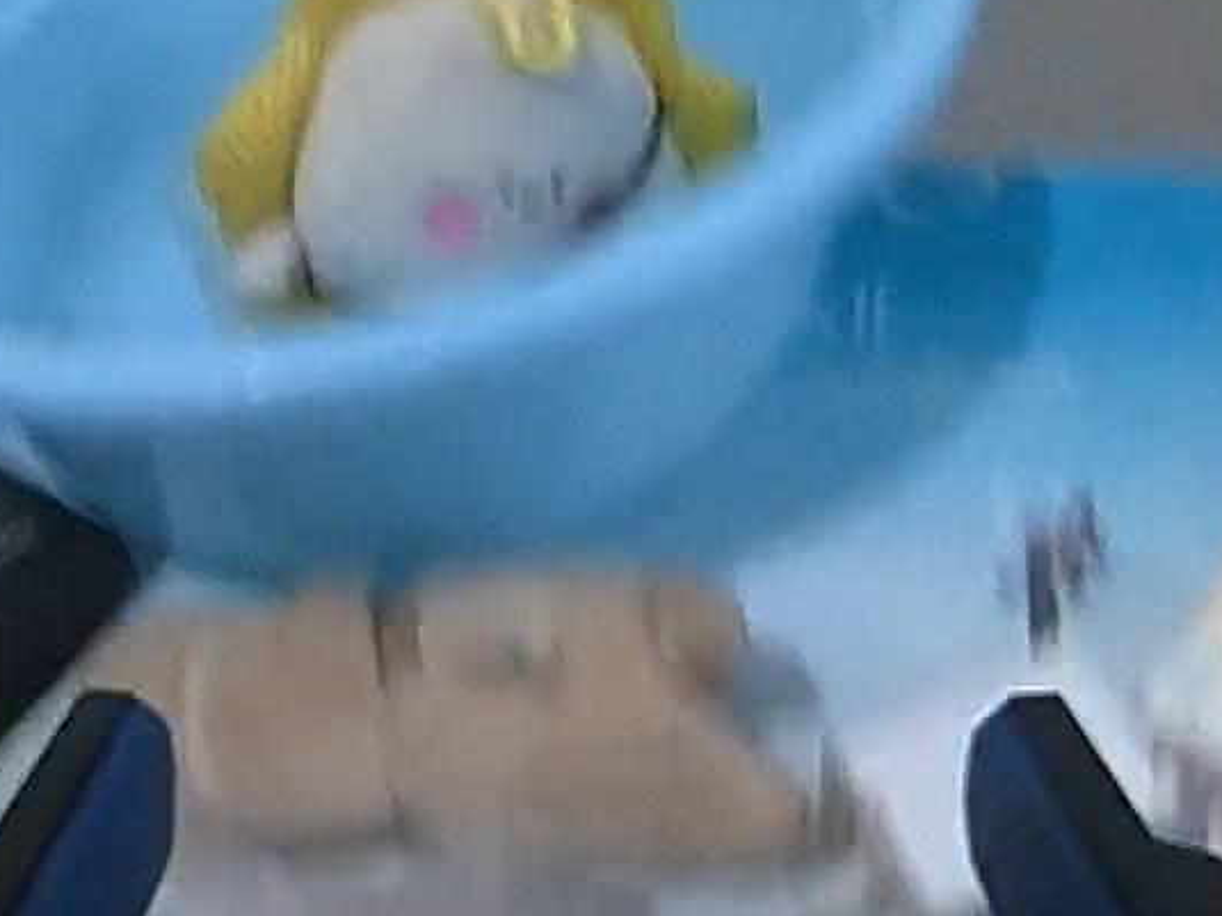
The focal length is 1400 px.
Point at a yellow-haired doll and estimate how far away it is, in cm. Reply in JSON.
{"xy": [478, 81], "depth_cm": 25.8}
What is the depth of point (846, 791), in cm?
20.4
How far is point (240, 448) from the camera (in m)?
0.222
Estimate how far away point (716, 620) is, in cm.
20.5
